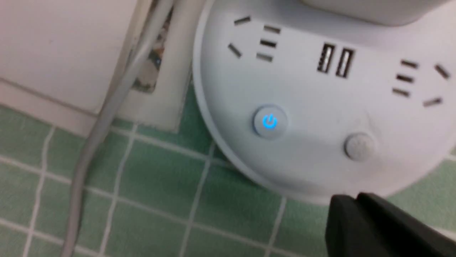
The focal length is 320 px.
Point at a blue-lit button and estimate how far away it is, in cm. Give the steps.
Pixel: (269, 119)
Edges: (253, 122), (287, 122)
Size in the image = 287 - 253 = 34 px
Real size ≈ 1.6 cm
Depth = focal length * real size / size in the image = 320 * 1.6 / 34 = 15.1 cm
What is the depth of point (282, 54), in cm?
15.0
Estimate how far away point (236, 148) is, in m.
0.16
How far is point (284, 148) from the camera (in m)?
0.15
